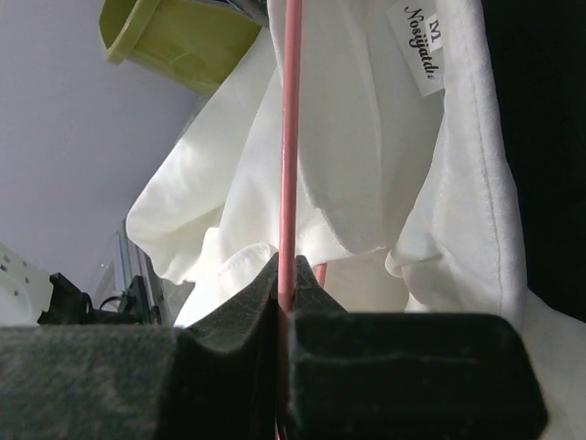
Range to point (125, 130)? Answer: 65.1 cm
Distance of point (26, 155) from the lens? Answer: 61.3 cm
whats closer to the camera point (191, 64) or point (326, 26) Answer: point (326, 26)
